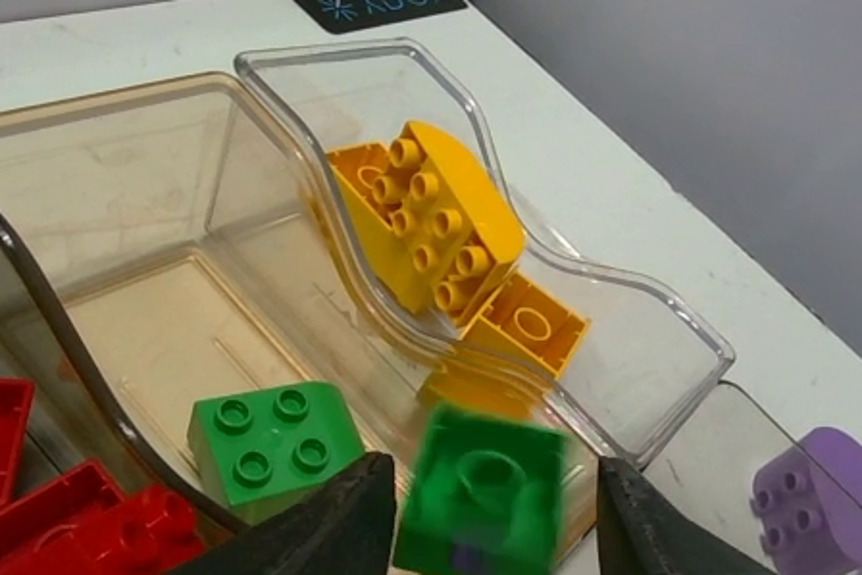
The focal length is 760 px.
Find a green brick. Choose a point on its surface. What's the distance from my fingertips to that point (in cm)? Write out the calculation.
Where the fingertips would meet: at (491, 475), depth ~ 14.9 cm
Green brick: at (480, 495), depth ~ 14.4 cm
Forward = object depth - fingertip depth = 14.4 - 14.9 = -0.5 cm
Right of the fingertips ~ -0.2 cm
Down from the fingertips ~ 0.3 cm
Distance = sqrt(forward**2 + right**2 + down**2) = sqrt((-0.5)**2 + (-0.2)**2 + 0.3**2) = 0.6 cm
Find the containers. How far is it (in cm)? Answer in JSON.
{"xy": [149, 116], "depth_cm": 19.9}
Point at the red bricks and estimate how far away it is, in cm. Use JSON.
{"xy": [33, 518], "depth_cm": 16.5}
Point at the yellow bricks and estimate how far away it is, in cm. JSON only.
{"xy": [428, 210], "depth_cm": 24.5}
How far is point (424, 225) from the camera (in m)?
0.248
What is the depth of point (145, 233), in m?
0.233
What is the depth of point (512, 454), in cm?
15.0
